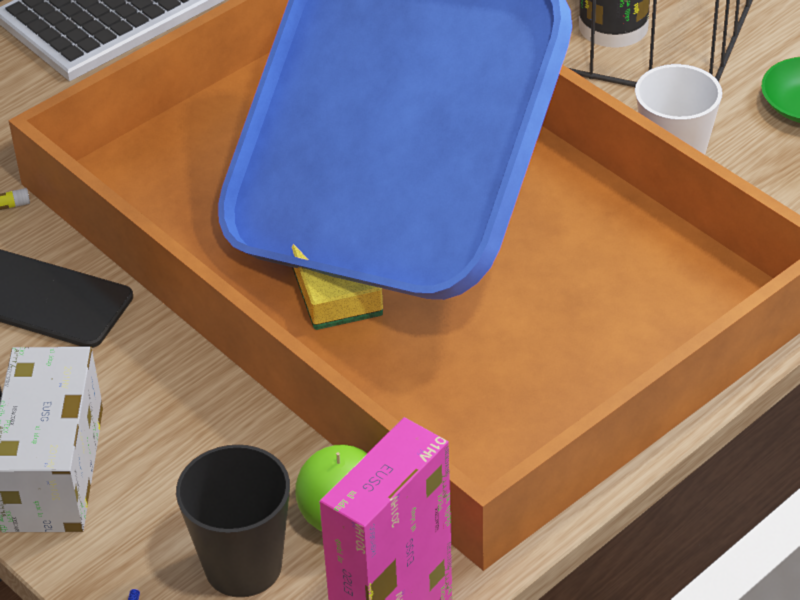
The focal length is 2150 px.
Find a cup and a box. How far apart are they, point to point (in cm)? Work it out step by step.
Cup: at (680, 102), depth: about 190.7 cm
Box: at (48, 438), depth: about 160.6 cm
Offset across the image: about 58.4 cm
Depth offset = 190.7 - 160.6 = 30.1 cm
Total distance = sqrt(offset across the image^2 + depth offset^2) = sqrt(58.4^2 + 30.1^2) = 65.7 cm
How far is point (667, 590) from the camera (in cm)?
255.1
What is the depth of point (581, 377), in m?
1.729
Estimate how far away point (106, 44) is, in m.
2.040
